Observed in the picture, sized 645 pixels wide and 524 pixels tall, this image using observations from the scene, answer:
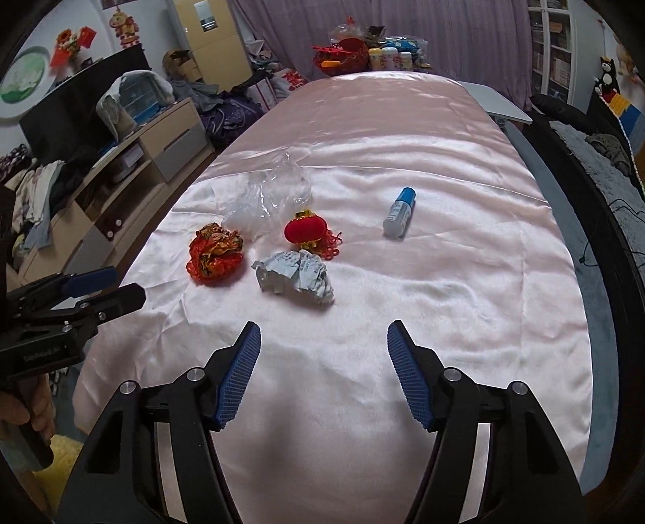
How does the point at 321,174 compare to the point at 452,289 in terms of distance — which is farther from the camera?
the point at 321,174

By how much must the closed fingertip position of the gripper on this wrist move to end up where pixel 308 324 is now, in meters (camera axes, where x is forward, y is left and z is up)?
(0.050, 0.011, -0.007)

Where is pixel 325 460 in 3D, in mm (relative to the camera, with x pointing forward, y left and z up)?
(118, -2, -120)

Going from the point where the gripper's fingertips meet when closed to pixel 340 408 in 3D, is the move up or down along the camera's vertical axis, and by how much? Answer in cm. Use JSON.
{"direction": "down", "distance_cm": 5.4}

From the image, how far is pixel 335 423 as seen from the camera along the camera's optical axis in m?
0.132

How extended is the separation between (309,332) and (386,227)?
11.0cm

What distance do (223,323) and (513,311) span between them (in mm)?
233

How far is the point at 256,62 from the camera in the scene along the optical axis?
1.570 meters

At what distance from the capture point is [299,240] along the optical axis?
0.694ft

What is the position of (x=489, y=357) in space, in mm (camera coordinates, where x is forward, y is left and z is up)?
(131, -113, -62)

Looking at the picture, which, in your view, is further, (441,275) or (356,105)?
(356,105)

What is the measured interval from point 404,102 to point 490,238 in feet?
1.285

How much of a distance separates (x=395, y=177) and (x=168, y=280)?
28.0cm

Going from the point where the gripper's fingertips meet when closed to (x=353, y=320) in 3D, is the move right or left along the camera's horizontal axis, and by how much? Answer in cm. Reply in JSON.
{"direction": "right", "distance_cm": 2.2}

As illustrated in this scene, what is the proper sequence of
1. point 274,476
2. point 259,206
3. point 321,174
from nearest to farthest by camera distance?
point 274,476
point 259,206
point 321,174

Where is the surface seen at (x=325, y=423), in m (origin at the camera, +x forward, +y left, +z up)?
(0.133, -0.003, -0.099)

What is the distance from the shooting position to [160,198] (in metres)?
1.233

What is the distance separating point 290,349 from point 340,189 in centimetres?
17.6

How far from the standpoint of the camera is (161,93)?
1.052 m

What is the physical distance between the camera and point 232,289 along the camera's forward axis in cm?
21.4

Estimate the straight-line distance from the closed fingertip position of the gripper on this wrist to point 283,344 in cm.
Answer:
5.6

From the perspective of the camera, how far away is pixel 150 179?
3.975 feet

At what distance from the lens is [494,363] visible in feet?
0.418

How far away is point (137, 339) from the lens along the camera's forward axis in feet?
0.661

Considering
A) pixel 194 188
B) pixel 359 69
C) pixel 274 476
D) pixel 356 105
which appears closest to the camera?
pixel 274 476

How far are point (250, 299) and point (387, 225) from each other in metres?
0.133

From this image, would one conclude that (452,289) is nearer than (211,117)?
Yes
